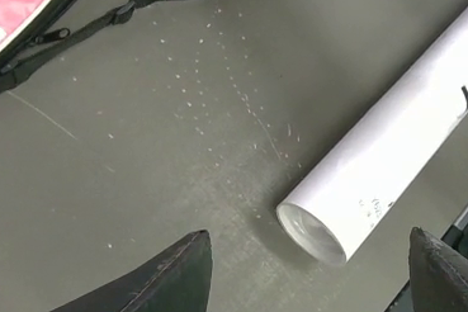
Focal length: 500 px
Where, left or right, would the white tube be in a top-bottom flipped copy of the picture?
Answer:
Right.
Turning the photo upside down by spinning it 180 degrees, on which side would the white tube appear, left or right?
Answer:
Left.
